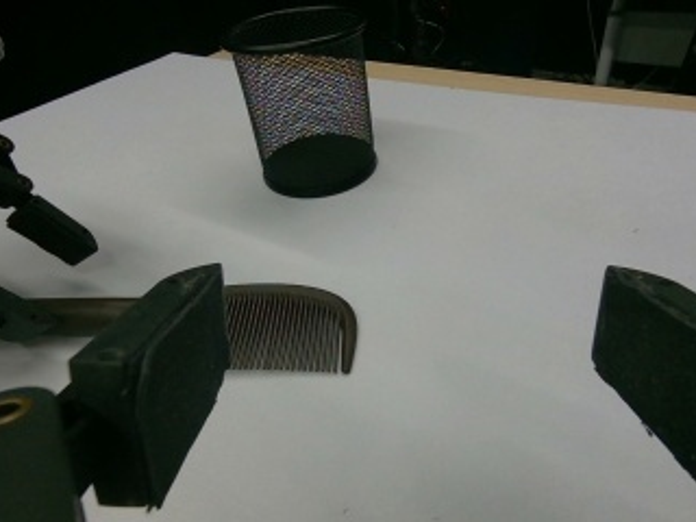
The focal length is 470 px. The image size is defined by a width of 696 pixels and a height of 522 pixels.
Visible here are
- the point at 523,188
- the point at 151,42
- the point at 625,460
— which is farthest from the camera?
the point at 151,42

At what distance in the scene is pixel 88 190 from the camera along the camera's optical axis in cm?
36.6

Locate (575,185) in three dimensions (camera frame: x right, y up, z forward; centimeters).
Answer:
(14.4, 4.7, 29.2)

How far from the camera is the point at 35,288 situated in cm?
28.2

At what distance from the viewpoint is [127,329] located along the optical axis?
6.9 centimetres

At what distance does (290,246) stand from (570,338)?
0.159 m

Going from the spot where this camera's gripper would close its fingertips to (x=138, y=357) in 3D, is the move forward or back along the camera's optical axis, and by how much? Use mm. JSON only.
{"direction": "back", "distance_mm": 48}

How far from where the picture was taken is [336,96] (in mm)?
282

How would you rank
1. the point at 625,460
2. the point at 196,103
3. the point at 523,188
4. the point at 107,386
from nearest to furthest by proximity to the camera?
the point at 107,386 < the point at 625,460 < the point at 523,188 < the point at 196,103

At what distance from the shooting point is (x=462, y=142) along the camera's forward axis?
35.2 cm

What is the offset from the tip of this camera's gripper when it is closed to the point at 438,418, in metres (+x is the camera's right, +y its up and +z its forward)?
(0.022, -0.056, 0.074)

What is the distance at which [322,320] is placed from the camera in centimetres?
23.1

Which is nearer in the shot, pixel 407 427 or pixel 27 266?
pixel 407 427

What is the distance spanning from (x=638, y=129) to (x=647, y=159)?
0.043m

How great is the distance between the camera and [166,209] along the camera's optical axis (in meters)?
0.331

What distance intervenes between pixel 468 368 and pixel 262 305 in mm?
106

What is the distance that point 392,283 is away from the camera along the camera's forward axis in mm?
246

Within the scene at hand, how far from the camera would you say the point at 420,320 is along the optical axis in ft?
0.738

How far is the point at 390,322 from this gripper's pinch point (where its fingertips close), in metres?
0.118

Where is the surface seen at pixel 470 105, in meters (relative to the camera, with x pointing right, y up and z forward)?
(0.105, 0.132, 0.397)

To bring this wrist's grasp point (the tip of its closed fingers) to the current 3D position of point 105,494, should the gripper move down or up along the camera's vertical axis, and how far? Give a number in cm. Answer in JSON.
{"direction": "down", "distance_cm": 2.6}

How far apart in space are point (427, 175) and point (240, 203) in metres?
0.129

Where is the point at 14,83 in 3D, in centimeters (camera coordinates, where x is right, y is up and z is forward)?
(-80.7, 43.0, 117.3)

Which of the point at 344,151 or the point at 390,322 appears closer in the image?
the point at 390,322

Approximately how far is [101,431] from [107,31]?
61.12 inches

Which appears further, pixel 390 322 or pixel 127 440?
pixel 390 322

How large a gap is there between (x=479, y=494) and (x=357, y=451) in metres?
0.047
